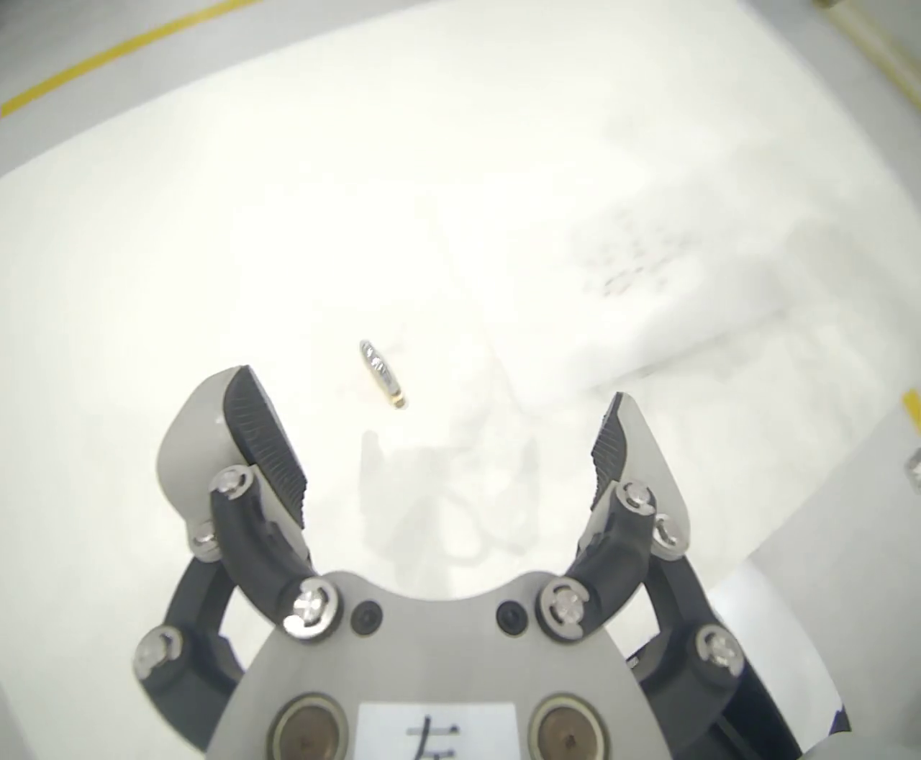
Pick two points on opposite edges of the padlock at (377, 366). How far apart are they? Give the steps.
Physical size ≈ 5.5 cm
Edges: (362, 341), (402, 407)
Size in pixels = √((402 - 362)² + (407 - 341)²) = 77 px
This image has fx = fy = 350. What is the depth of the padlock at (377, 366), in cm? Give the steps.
Depth = focal length × physical size / size in pixels = 350 × 5.5 / 77 = 25.0 cm
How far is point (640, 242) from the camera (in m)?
0.29
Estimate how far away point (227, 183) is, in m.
0.27
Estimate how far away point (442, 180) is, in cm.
28.7
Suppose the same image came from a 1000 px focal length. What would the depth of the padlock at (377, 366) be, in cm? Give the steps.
Depth = focal length × physical size / size in pixels = 1000 × 5.5 / 77 = 71.4 cm
